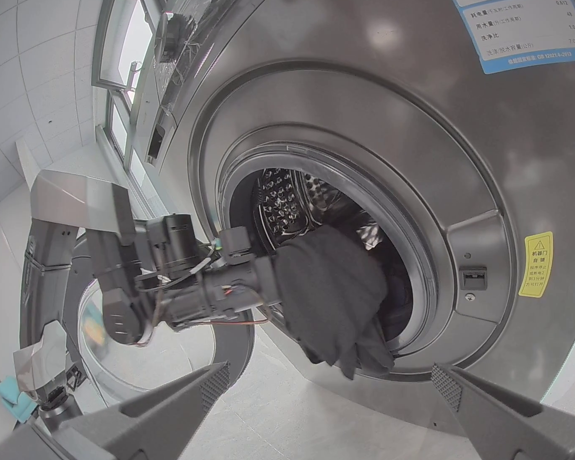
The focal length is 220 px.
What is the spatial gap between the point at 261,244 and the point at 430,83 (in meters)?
0.351

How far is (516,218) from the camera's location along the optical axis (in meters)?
0.085

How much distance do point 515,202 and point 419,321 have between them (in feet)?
0.485

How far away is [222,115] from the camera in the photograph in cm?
21.5

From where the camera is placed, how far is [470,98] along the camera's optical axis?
78 mm

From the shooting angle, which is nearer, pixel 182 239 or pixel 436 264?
pixel 436 264

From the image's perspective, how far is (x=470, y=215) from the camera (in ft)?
0.361

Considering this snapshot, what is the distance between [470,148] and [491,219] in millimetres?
47

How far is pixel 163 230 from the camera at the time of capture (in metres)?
0.220

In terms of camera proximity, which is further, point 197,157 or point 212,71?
point 197,157

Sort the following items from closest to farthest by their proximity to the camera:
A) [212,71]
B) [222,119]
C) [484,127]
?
[484,127], [212,71], [222,119]

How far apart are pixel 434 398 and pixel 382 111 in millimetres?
390

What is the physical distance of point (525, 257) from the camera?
86 millimetres

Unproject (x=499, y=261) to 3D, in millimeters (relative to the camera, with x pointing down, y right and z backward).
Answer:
(18, 142, -104)

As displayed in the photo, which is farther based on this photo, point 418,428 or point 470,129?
point 418,428

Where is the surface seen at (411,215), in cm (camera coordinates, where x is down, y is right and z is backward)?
(-1.3, 8.9, -14.3)

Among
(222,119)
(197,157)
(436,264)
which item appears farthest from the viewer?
(197,157)

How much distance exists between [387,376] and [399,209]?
29.9 cm

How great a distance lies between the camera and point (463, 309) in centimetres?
14.2

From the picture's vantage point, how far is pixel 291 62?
5.32 inches

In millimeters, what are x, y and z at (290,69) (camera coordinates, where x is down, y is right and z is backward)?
(-115, -2, -140)

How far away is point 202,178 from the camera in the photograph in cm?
31.7
